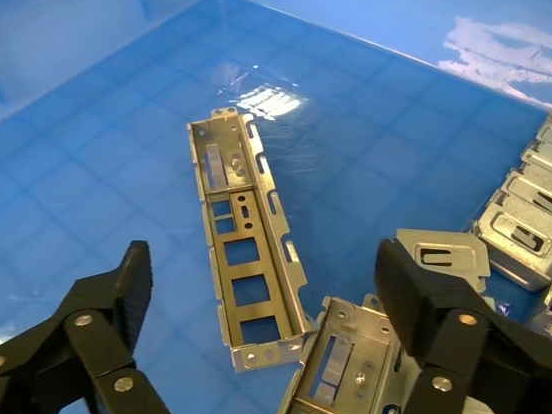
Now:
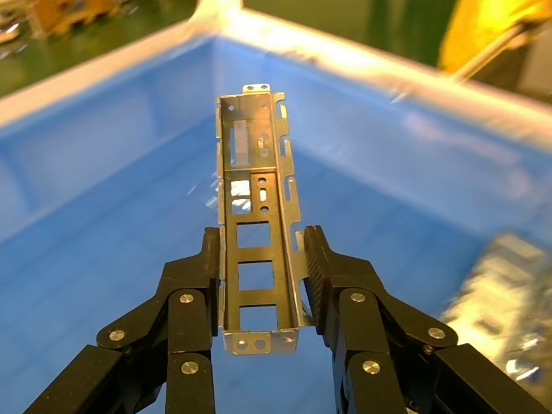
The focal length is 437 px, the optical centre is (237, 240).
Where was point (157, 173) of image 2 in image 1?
[145, 61]
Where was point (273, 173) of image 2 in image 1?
moved
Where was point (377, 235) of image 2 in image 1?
[406, 114]
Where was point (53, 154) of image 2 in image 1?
[19, 36]
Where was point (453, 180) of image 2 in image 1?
[504, 38]
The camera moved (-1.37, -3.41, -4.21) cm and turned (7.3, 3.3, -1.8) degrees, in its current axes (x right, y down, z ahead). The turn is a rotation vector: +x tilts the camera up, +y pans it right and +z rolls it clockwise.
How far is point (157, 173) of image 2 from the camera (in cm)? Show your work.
Match in image 1: (145, 61)
Lens distortion: small
Without the rotation = (145, 61) rotated by (-7.3, -3.3, 1.8) degrees = (128, 118)
Disparity in y = 118 − 173 = -55 px
Pixels from centre = 118 − 240 = -122 px
Depth = (focal length × move down − pixels from centre × move ahead) ÷ disparity = (437 × (-3.41) − (-122) × (-4.21)) ÷ (-55) = (-1490.17 − 513.62) ÷ (-55) = -2003.79 ÷ (-55) = 36.4 cm
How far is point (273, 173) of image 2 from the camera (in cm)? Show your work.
Match in image 1: it moved, so can't triangulate
Estimated depth ≈ 18.1 cm
